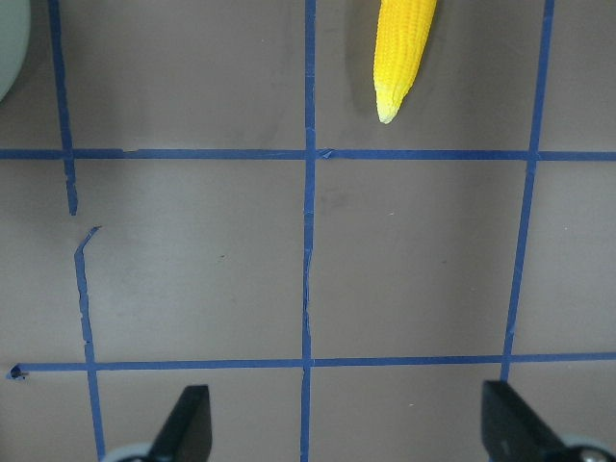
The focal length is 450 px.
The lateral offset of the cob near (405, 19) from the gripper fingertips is 7.3 centimetres to the right.
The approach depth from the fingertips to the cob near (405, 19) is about 26.7 centimetres.
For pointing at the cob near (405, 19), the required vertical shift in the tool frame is up.
